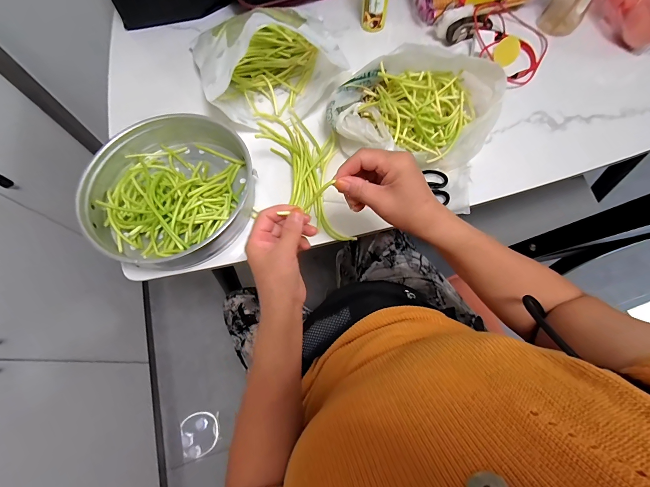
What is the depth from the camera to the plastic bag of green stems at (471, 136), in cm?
49.5
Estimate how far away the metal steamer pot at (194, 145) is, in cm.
49.8
